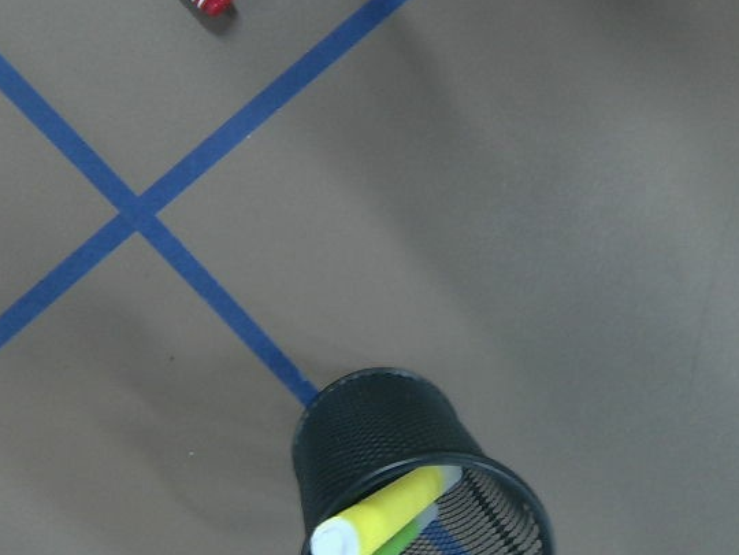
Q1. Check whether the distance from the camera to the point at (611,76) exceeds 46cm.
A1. no

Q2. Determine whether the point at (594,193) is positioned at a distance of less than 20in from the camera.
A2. yes

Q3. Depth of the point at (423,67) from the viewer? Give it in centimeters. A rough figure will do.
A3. 28

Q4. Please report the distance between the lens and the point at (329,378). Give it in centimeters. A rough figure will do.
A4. 30

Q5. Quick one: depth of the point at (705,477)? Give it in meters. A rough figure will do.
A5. 0.35

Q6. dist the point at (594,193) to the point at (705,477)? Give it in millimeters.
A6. 171

